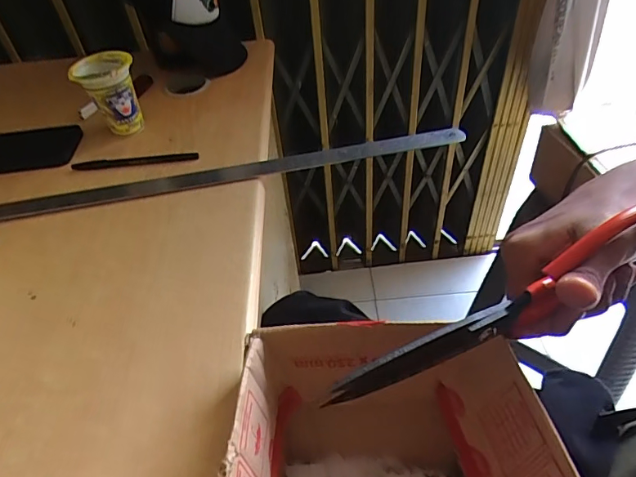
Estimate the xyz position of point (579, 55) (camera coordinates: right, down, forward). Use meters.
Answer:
(0.483, -0.338, 0.842)

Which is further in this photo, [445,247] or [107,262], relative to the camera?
[445,247]

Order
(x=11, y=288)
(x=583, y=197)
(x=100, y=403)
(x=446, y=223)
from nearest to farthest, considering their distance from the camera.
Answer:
(x=583, y=197)
(x=100, y=403)
(x=11, y=288)
(x=446, y=223)

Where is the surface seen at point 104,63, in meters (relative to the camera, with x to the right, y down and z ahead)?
(-0.242, -0.199, 0.515)

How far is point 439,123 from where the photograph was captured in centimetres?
121.5

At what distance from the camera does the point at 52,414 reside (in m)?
0.316

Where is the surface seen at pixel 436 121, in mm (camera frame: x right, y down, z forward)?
(310, -308, 1194)

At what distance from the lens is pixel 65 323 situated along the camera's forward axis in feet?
1.222

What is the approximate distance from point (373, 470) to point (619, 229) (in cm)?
30.0

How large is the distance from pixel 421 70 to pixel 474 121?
0.605ft

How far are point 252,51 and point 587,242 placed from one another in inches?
22.78

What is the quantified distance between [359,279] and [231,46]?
87.0 centimetres

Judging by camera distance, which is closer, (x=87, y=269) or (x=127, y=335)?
(x=127, y=335)

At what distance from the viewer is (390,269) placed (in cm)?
139.6

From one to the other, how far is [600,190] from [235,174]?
34.8cm

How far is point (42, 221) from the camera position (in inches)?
18.16

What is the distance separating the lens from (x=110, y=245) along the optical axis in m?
0.431

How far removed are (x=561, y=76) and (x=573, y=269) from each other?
2.512ft

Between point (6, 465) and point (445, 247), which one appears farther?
point (445, 247)

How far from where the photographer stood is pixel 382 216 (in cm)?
136.6

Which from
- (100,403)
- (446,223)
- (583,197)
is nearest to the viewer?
(583,197)

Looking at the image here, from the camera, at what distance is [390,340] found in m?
0.317

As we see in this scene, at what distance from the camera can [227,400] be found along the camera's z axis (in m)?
0.321
